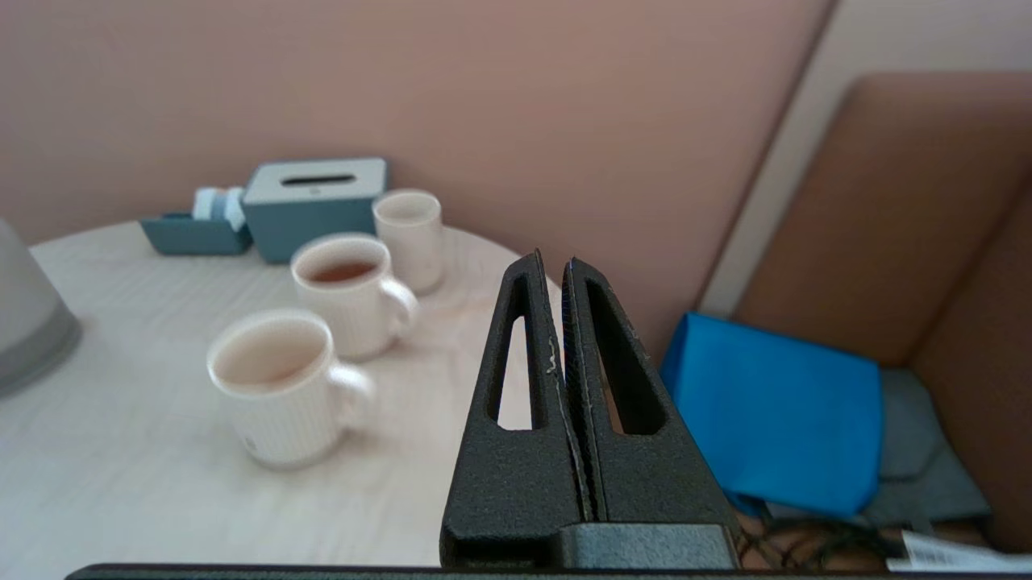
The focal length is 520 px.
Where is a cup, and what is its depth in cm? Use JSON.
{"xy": [295, 393], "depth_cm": 38.7}
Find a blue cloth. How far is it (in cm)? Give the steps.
Location: (776, 395)
Endpoints: (751, 497), (792, 339)
Apparent span = √((792 − 751)² + (497 − 339)²) = 163 px
True span ≈ 24.4 cm
Distance from the camera = focal length × true span ÷ apparent span = 520 × 24.4 ÷ 163 = 77.8 cm
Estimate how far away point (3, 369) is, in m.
0.483
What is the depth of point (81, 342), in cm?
55.5
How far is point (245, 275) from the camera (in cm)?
65.8
